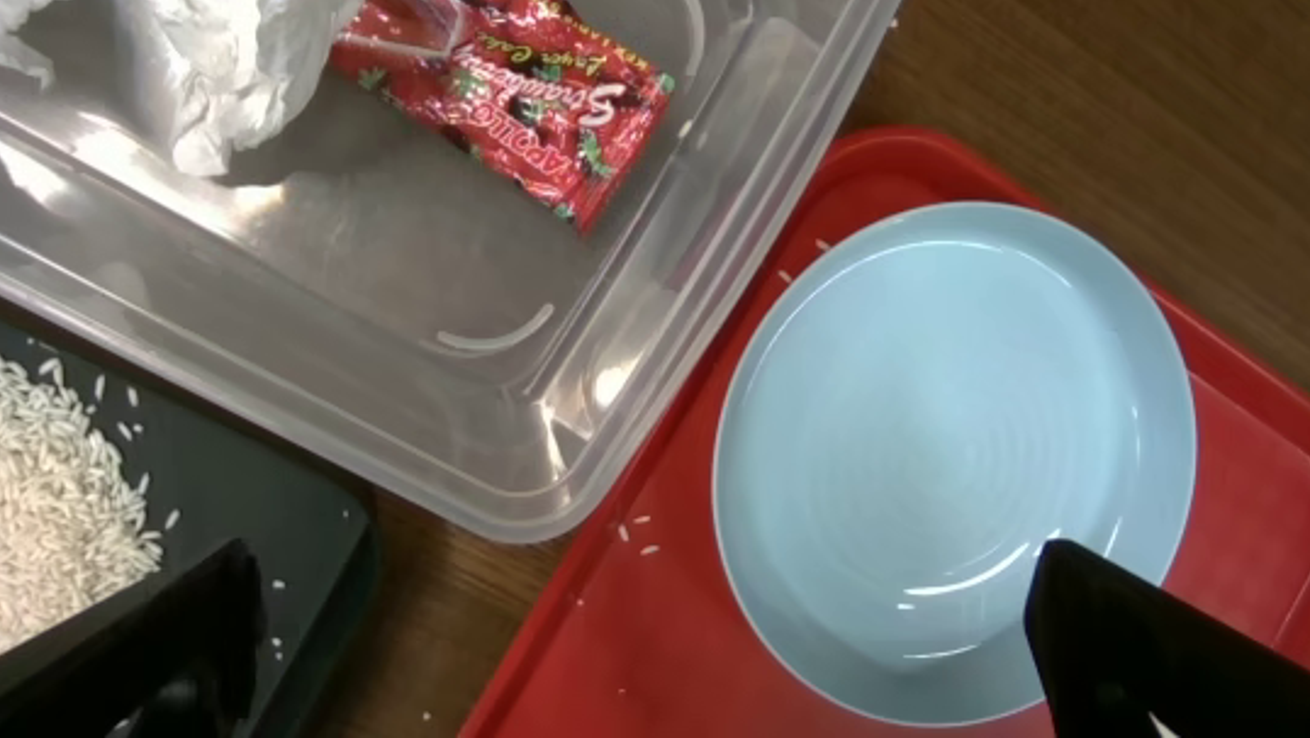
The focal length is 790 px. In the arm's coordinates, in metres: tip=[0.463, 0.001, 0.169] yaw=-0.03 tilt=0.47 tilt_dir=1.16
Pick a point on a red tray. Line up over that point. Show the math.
Red tray: pixel (636, 661)
Where the gripper would land: (583, 450)
Offset right in the image ≈ 0.029 m
Offset up in the image ≈ -0.096 m
Image right, in the arm's axes = (cos(yaw), sin(yaw)) = (cos(-0.03), sin(-0.03)) = (1.000, -0.030)
Image up, in the arm's axes = (-sin(yaw), cos(yaw)) = (0.030, 1.000)
Move = offset right · image right + offset up · image up = 0.029 · (1.000, -0.030) + (-0.096) · (0.030, 1.000) = (0.026, -0.097) m
Target = tip + move = (0.463, 0.001) + (0.026, -0.097) = (0.489, -0.096) m
Distance to move = √(0.026² + (-0.097)²) = 0.100 m
Lined up to begin with (within 0.02 m)? 0.100 ≥ 0.02, so no
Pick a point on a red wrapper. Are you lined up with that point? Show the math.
Red wrapper: pixel (463, 45)
Where the gripper would land: (583, 450)
Offset right in the image ≈ -0.029 m
Offset up in the image ≈ 0.106 m
Image right, in the arm's axes = (cos(yaw), sin(yaw)) = (cos(-0.03), sin(-0.03)) = (1.000, -0.030)
Image up, in the arm's axes = (-sin(yaw), cos(yaw)) = (0.030, 1.000)
Move = offset right · image right + offset up · image up = -0.029 · (1.000, -0.030) + 0.106 · (0.030, 1.000) = (-0.026, 0.107) m
Target = tip + move = (0.463, 0.001) + (-0.026, 0.107) = (0.437, 0.108) m
Distance to move = √((-0.026)² + 0.107²) = 0.110 m
Lined up (within 0.02 m)? 0.110 ≥ 0.02, so no
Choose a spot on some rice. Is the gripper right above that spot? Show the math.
Rice: pixel (8, 515)
Where the gripper would land: (583, 450)
Offset right in the image ≈ -0.166 m
Offset up in the image ≈ -0.036 m
Image right, in the arm's axes = (cos(yaw), sin(yaw)) = (cos(-0.03), sin(-0.03)) = (1.000, -0.030)
Image up, in the arm's axes = (-sin(yaw), cos(yaw)) = (0.030, 1.000)
Move = offset right · image right + offset up · image up = -0.166 · (1.000, -0.030) + (-0.036) · (0.030, 1.000) = (-0.167, -0.031) m
Target = tip + move = (0.463, 0.001) + (-0.167, -0.031) = (0.296, -0.030) m
Distance to move = √((-0.167)² + (-0.031)²) = 0.170 m
Lined up (within 0.02 m)? 0.170 ≥ 0.02, so no
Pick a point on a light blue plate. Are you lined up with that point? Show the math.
Light blue plate: pixel (955, 420)
Where the gripper would land: (583, 450)
Offset right in the image ≈ 0.147 m
Offset up in the image ≈ -0.014 m (measured parallel to the ground, though from here the point appears above the landing spot)
Image right, in the arm's axes = (cos(yaw), sin(yaw)) = (cos(-0.03), sin(-0.03)) = (1.000, -0.030)
Image up, in the arm's axes = (-sin(yaw), cos(yaw)) = (0.030, 1.000)
Move = offset right · image right + offset up · image up = 0.147 · (1.000, -0.030) + (-0.014) · (0.030, 1.000) = (0.147, -0.018) m
Target = tip + move = (0.463, 0.001) + (0.147, -0.018) = (0.610, -0.017) m
Distance to move = √(0.147² + (-0.018)²) = 0.148 m
Lined up (within 0.02 m)? 0.148 ≥ 0.02, so no
